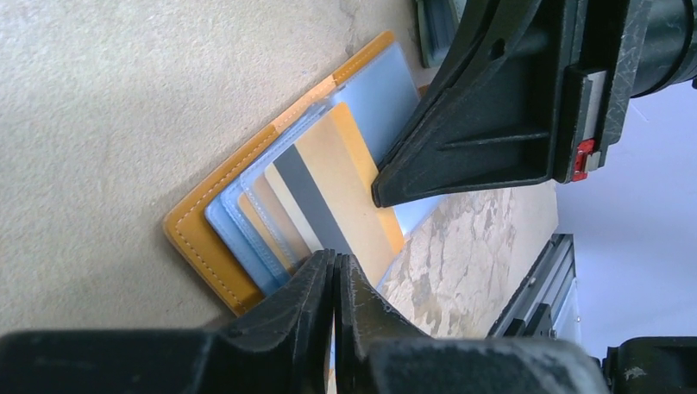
depth from camera for the spot at (46, 66)
In millimetres, please. Answer: The depth is 96 mm.
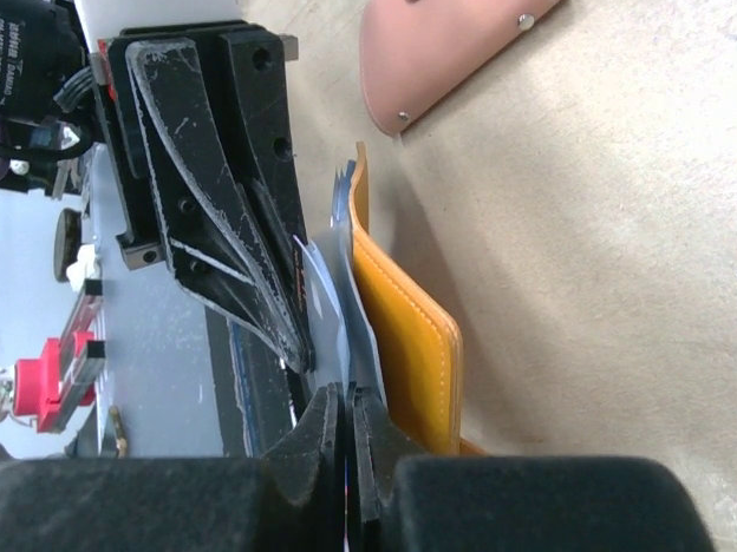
depth from camera for the spot at (315, 460)
In millimetres, please. Answer: The depth is 83 mm.
